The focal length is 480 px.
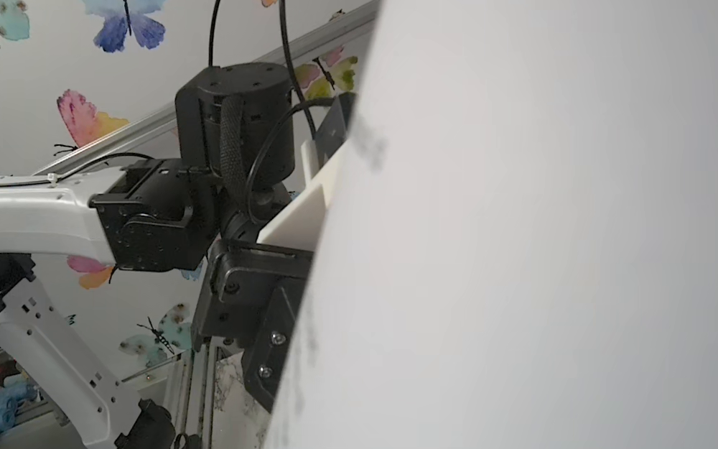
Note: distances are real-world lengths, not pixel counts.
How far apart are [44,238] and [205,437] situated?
0.45 m

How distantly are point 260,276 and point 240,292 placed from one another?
0.01m

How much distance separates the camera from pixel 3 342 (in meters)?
0.39

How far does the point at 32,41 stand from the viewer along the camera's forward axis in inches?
23.75

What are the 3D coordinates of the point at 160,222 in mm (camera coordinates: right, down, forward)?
(-126, -1, 287)

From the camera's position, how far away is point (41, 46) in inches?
23.97

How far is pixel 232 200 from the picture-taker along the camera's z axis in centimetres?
28.7

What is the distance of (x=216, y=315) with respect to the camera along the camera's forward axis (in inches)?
8.59

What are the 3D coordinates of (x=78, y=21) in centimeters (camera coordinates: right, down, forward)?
(-39.8, -27.2, 61.6)

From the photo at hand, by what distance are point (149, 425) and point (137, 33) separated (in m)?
0.50

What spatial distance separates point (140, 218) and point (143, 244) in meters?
0.02

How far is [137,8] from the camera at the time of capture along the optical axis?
2.088ft

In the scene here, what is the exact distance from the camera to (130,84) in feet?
2.18

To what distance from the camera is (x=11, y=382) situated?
93.6 cm

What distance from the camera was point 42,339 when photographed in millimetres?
411

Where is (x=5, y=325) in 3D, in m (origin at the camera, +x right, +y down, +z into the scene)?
(-0.329, 0.089, 0.384)
